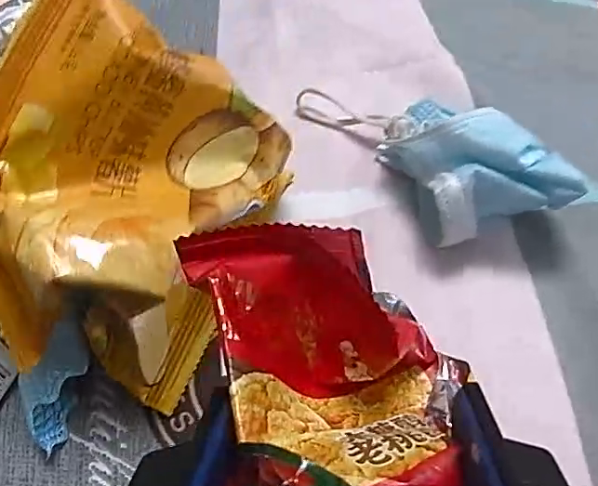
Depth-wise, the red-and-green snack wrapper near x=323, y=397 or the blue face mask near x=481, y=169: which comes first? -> the red-and-green snack wrapper
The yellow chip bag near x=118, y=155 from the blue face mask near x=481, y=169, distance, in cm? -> 12.8 cm
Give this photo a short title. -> Snack Wrappers and Crumpled Masks
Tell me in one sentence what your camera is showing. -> A red snack wrapper sits at your gripper, with a shiny yellow-orange snack bag to its left and a crumpled light blue face mask to the upper right, on a grey and pale pink surface.
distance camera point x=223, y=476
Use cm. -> 9.7 cm
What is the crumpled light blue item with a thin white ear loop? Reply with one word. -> Mask
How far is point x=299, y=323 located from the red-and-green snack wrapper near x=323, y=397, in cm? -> 1.7 cm
